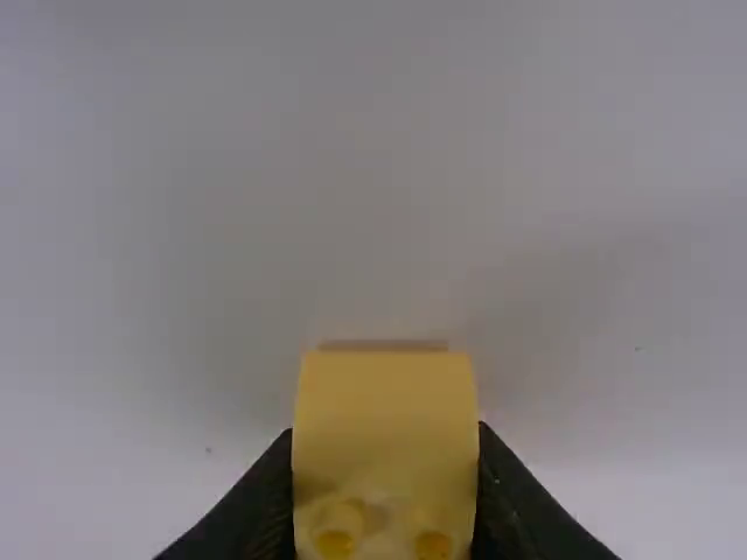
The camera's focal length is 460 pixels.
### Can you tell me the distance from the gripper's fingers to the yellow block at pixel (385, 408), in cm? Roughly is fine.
My estimate: 2 cm.

